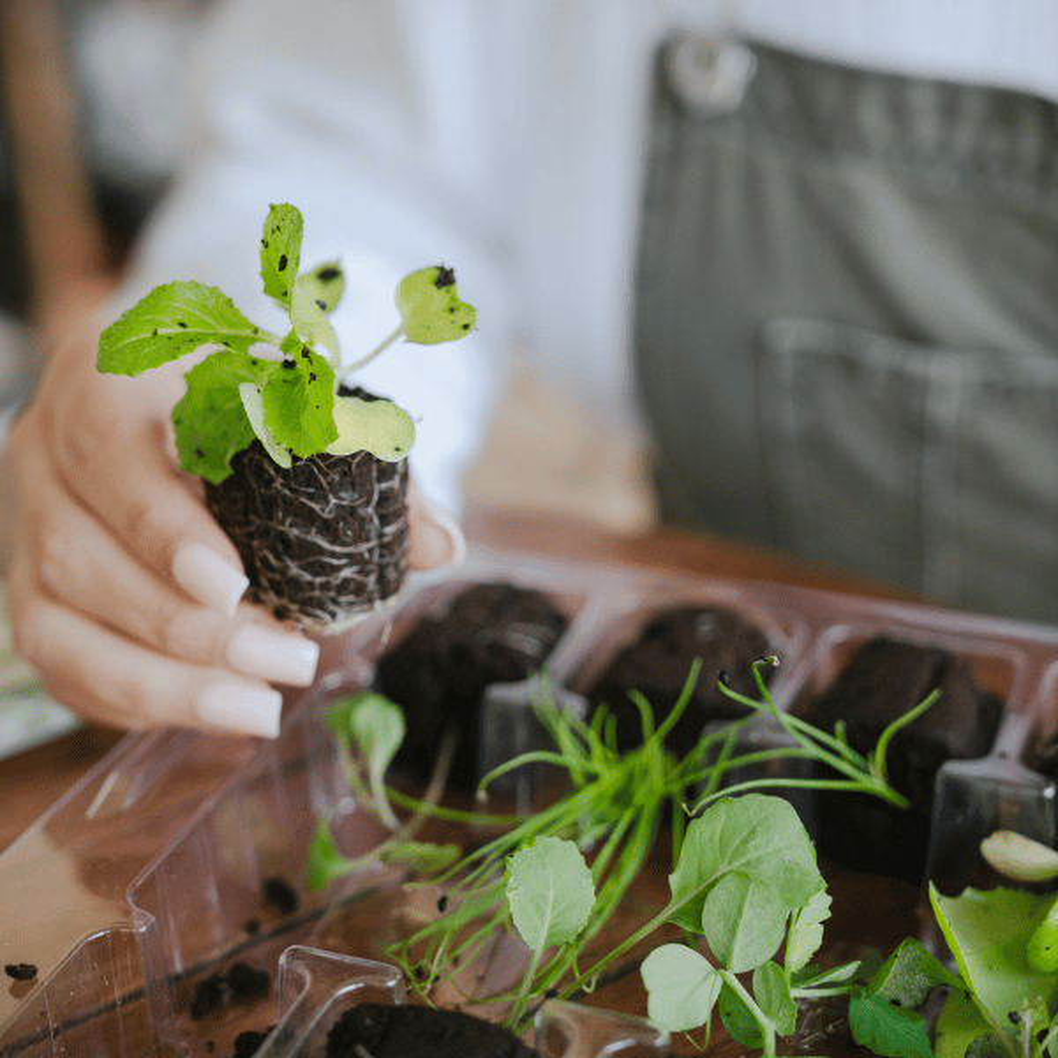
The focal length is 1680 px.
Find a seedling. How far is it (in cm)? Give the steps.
Location: (291, 427)
Edges: (270, 212), (351, 618)
Apparent size = √((351 - 270)² + (618 - 212)²) = 414 px
True size ≈ 7.7 cm
Depth = focal length × true size / apparent size = 1680 × 7.7 / 414 = 31.2 cm
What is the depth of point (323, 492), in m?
0.318
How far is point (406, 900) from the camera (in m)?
0.363
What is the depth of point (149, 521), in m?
0.355
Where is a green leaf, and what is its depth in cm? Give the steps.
Location: (173, 328)
Edges: (99, 348), (240, 312)
Apparent size = √((240 - 99)² + (348 - 312)²) = 146 px
True size ≈ 2.7 cm
Depth = focal length × true size / apparent size = 1680 × 2.7 / 146 = 31.1 cm
